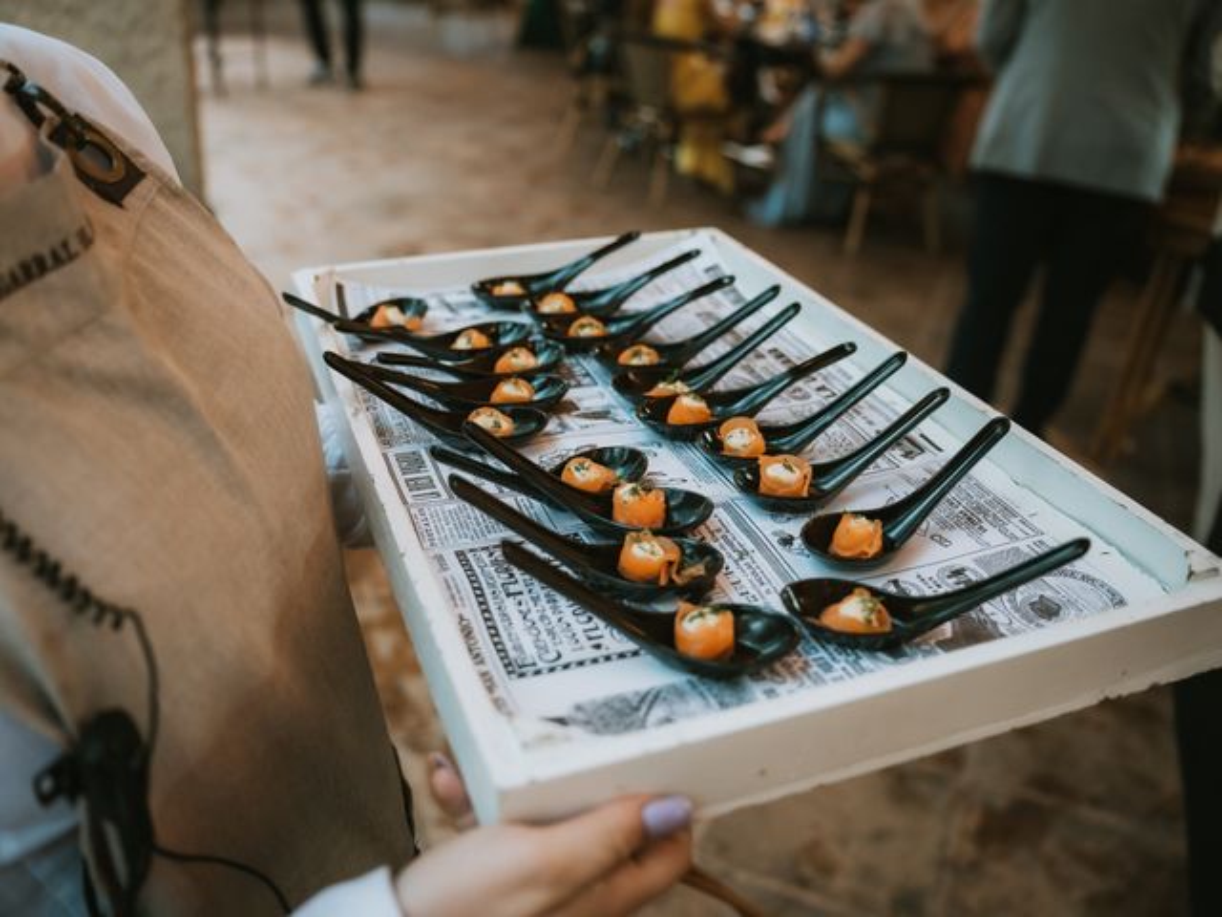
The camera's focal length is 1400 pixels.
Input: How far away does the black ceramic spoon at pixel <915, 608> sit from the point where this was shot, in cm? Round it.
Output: 57 centimeters
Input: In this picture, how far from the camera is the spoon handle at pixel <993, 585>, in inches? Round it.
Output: 22 inches
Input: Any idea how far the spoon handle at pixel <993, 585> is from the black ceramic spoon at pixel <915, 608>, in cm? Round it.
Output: 3 centimeters
